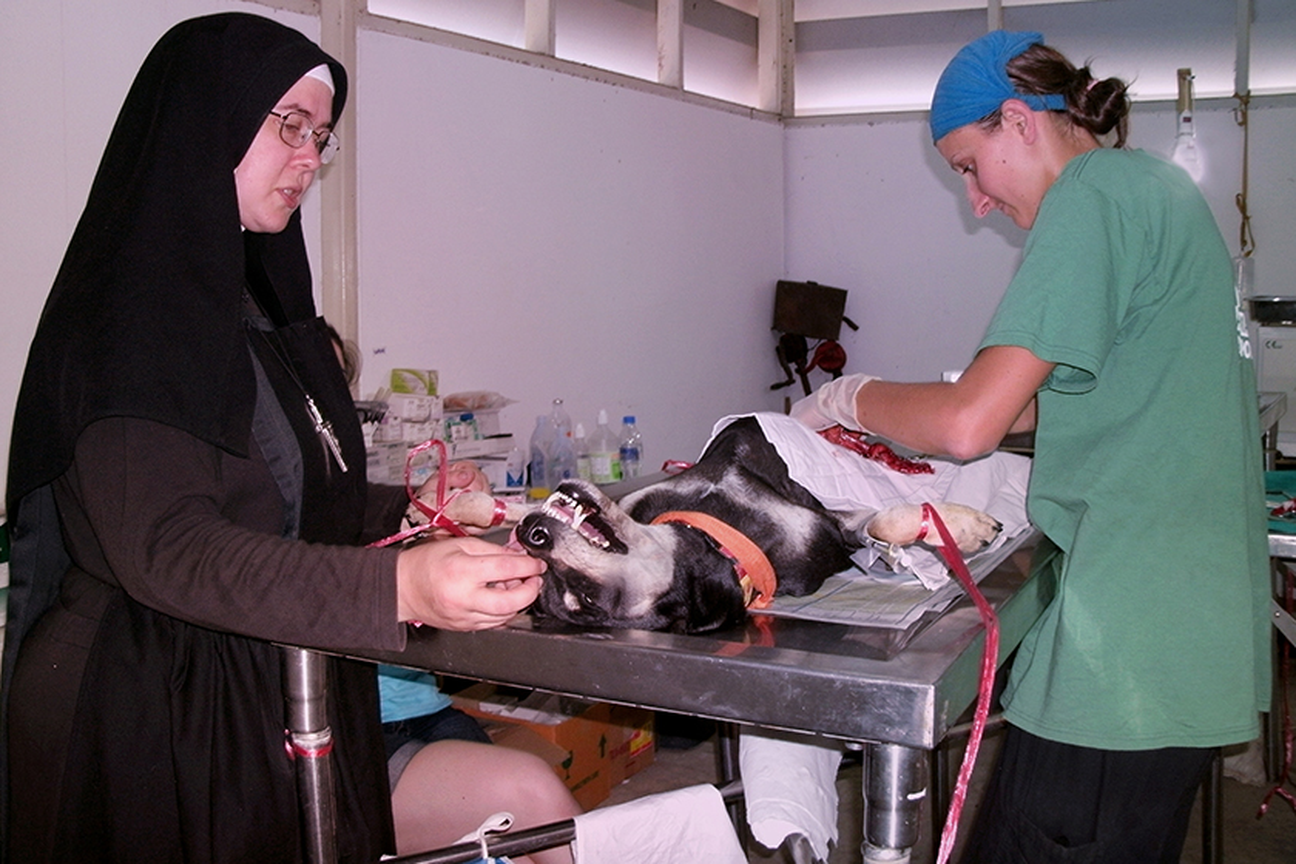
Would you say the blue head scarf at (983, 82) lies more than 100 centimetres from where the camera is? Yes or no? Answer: yes
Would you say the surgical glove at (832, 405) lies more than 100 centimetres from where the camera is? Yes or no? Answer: yes
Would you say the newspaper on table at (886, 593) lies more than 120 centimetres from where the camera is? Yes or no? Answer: yes
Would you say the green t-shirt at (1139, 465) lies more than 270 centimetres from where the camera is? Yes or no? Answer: no
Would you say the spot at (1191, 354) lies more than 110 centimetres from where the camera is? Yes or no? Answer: yes
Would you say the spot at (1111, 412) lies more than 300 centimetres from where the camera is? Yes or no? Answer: no
